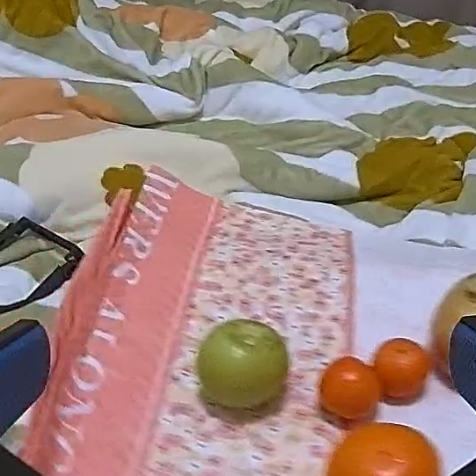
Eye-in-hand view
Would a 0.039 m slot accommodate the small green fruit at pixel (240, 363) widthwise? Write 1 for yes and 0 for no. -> 0
